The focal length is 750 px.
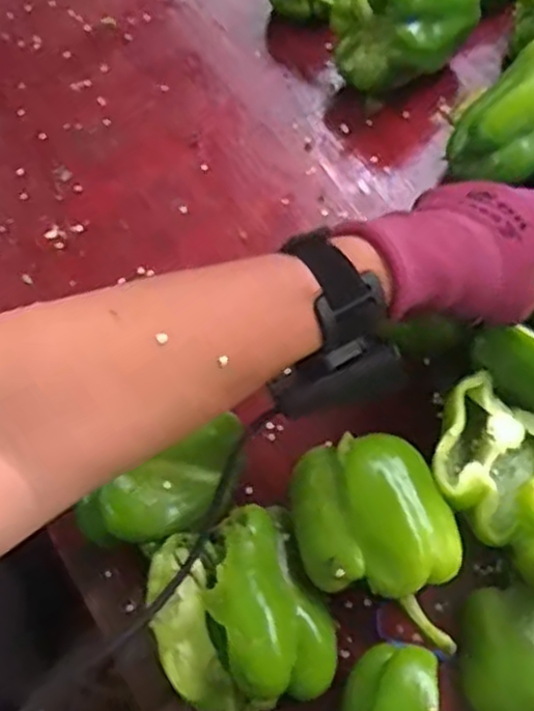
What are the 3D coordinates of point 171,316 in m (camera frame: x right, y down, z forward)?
(-0.040, -0.016, 0.317)

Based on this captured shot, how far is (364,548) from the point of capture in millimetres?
394

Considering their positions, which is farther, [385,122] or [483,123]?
[385,122]

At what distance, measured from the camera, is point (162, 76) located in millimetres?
693

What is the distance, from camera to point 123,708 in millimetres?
611

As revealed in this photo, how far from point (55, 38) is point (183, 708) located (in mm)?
598

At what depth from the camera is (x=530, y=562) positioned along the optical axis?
15.91 inches

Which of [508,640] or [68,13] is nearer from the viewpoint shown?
[508,640]

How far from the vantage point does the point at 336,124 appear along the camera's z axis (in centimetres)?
64.6

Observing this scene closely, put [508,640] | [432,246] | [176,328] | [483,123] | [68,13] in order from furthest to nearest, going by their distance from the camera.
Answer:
[68,13] → [483,123] → [508,640] → [432,246] → [176,328]

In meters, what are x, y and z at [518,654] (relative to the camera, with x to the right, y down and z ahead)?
(0.137, 0.163, 0.401)

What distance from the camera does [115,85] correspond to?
0.687m

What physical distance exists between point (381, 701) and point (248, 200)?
0.387 m

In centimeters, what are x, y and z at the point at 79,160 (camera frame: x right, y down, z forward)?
(-15.8, -16.4, 64.2)

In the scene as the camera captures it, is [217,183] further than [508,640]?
Yes

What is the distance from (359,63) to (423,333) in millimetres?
261

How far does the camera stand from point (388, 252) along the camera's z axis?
358mm

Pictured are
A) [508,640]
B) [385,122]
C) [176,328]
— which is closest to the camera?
[176,328]

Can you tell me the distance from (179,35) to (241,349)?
0.489 meters

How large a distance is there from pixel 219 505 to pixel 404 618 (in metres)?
0.132

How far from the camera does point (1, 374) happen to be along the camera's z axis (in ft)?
0.921

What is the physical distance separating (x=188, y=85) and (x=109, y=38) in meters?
0.098

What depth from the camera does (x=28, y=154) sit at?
0.648 metres
